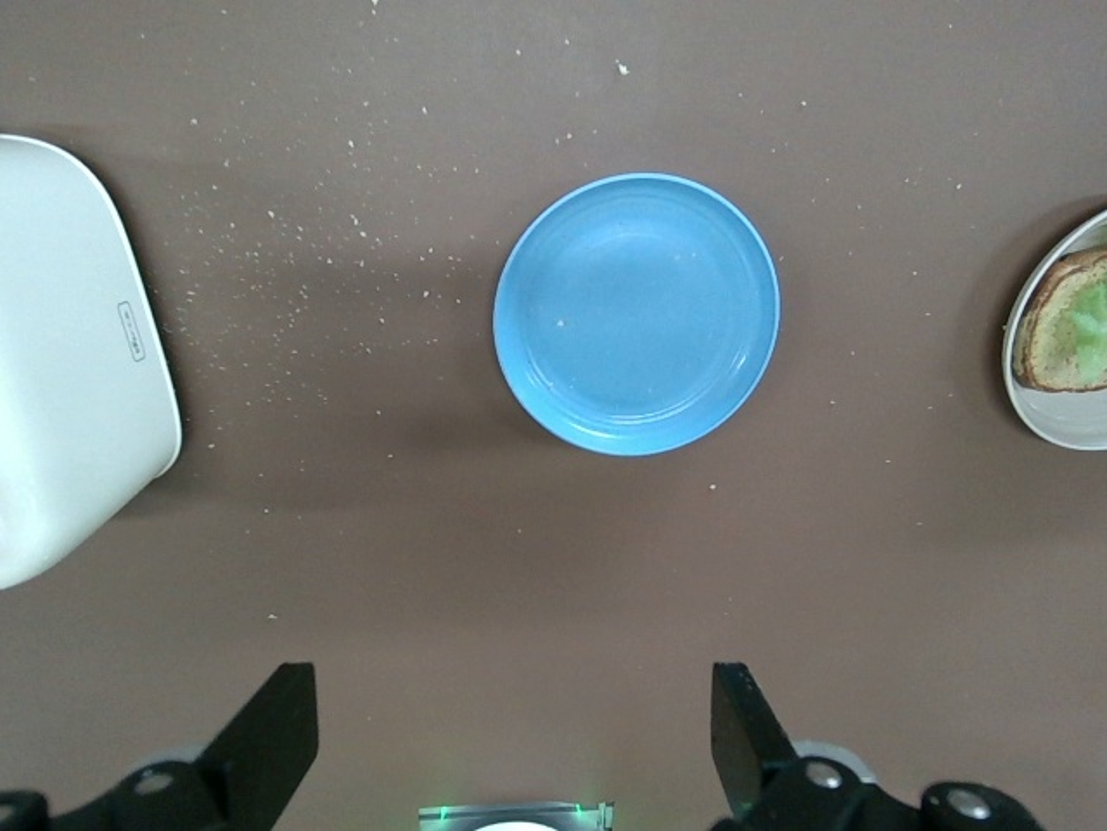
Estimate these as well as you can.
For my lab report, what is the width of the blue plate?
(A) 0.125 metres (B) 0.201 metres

B

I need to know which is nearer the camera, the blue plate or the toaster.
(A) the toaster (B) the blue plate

A

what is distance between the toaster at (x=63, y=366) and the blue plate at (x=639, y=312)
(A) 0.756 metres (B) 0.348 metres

B

